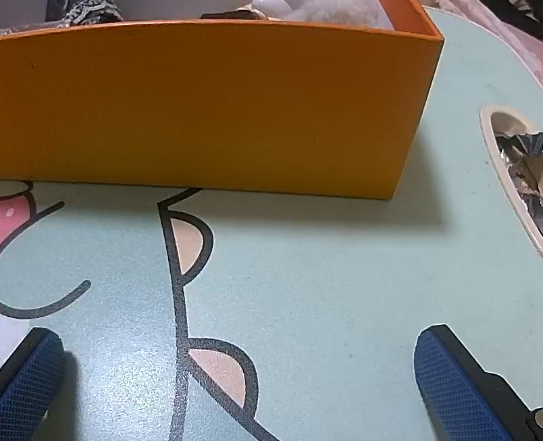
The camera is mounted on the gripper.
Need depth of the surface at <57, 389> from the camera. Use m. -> 0.101 m
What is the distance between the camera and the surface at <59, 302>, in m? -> 0.122 m
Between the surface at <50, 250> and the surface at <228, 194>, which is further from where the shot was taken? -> The surface at <228, 194>
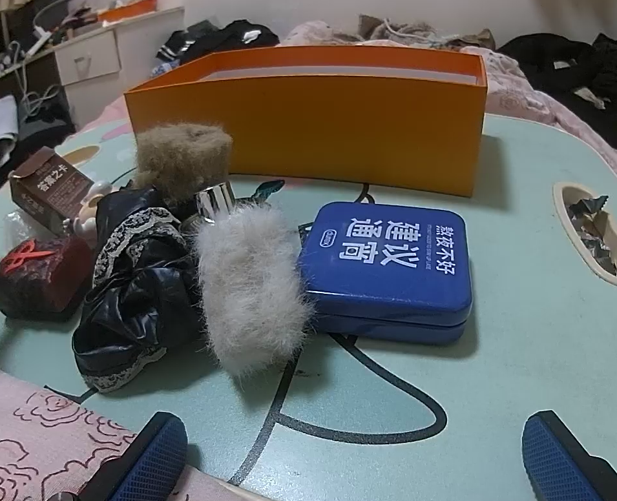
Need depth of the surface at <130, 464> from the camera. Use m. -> 0.077 m
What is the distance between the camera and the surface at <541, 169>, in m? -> 0.246 m
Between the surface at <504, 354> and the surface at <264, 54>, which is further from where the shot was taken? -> The surface at <264, 54>
